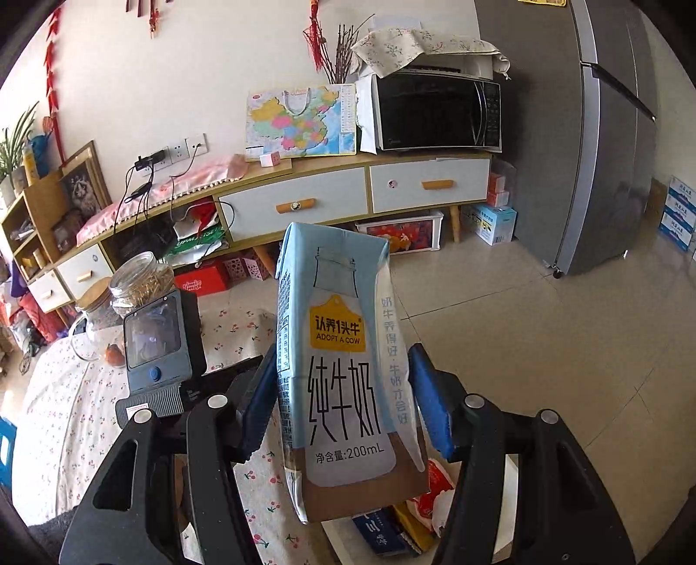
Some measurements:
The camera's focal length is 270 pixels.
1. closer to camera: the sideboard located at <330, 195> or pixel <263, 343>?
Pixel <263, 343> is closer.
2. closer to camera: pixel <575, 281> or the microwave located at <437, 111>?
The microwave located at <437, 111> is closer.
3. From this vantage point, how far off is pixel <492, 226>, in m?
1.011 m from the camera.
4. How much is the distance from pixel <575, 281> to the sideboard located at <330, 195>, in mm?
About 1010 mm, straight-line.
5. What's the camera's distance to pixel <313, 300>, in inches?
Pixel <313, 300> sits about 4.0 in away.
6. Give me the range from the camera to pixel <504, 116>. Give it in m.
Estimated at 0.813 m.
